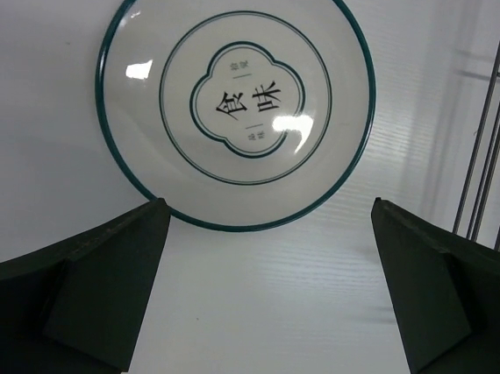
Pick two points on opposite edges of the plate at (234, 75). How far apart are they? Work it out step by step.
True span ≈ 18.1 cm
Edges: (96, 92), (375, 92)
Apparent span = 375 − 96 = 279 px
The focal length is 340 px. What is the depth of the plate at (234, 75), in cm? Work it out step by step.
Distance from the camera = focal length × true span ÷ apparent span = 340 × 18.1 ÷ 279 = 22.1 cm
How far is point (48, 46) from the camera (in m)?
0.208
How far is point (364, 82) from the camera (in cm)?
24.1
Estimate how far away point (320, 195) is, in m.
0.248
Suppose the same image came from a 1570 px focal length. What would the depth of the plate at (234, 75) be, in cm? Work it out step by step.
Distance from the camera = focal length × true span ÷ apparent span = 1570 × 18.1 ÷ 279 = 101.9 cm
